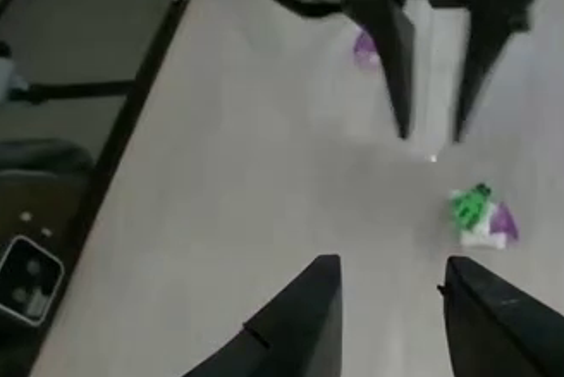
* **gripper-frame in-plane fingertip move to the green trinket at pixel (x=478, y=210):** Right 0.059 m and down 0.064 m.
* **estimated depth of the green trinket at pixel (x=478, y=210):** 0.313 m.
